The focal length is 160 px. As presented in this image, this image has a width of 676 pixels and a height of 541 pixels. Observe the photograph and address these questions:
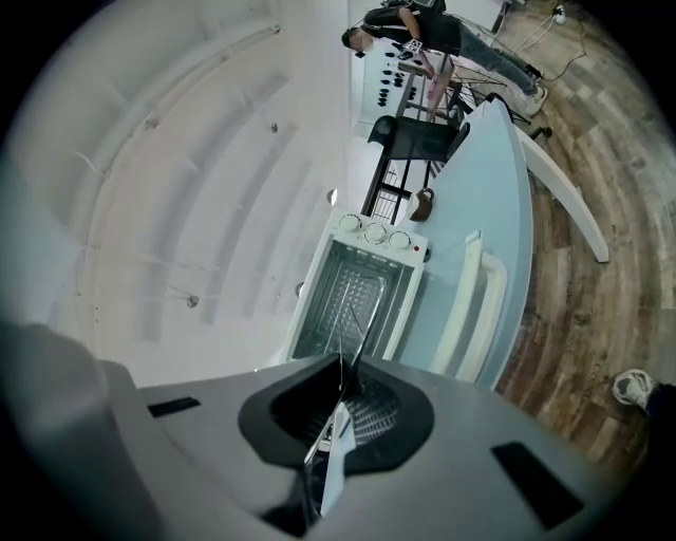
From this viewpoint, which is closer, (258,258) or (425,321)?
(425,321)

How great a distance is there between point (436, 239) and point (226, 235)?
3.915m

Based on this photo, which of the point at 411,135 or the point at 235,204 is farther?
the point at 235,204

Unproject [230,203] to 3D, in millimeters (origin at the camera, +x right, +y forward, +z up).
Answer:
(-2321, 2818, 1533)

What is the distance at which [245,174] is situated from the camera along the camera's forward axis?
2847 millimetres

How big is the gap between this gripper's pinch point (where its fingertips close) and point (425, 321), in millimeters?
274

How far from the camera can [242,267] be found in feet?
12.343

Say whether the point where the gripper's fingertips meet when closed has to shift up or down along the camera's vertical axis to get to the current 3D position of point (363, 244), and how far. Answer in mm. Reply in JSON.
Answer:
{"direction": "up", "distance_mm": 128}

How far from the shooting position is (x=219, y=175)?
2232mm

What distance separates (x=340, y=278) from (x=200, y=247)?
3280 mm

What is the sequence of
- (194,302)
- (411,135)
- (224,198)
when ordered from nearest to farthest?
(411,135)
(194,302)
(224,198)

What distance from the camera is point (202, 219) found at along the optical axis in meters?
2.268

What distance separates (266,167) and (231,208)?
1415mm

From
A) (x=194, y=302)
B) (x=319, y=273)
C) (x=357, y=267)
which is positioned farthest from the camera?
(x=194, y=302)

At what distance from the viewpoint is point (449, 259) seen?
0.293 meters

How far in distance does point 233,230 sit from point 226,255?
1.913 ft

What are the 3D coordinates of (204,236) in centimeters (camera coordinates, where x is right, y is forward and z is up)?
(-259.5, 245.6, 75.8)

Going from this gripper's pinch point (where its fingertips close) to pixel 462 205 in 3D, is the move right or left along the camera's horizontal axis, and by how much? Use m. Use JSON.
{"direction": "right", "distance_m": 0.277}

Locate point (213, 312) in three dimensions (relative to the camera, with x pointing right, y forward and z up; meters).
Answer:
(-3.040, 3.197, -0.871)

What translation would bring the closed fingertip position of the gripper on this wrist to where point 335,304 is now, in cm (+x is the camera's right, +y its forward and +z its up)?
(-1.4, 49.8, -5.8)

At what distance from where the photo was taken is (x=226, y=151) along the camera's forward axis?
2097 millimetres

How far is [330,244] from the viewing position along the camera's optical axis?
38.4 cm

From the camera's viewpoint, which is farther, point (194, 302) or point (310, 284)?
point (194, 302)

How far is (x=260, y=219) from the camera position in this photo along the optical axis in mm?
3819

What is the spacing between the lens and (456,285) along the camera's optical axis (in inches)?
9.54

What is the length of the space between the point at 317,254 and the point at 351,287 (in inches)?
10.47

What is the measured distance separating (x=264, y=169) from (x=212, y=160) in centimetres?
154.5
